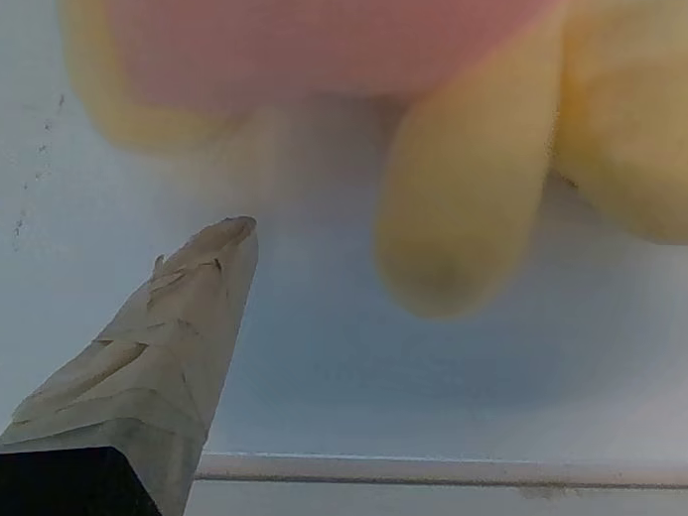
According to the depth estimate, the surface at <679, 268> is 0.163 m from the camera.
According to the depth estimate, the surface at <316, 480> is 0.165 m from the camera.
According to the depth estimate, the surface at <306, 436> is 0.167 m from the camera.
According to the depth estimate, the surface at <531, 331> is 0.165 m from the camera.
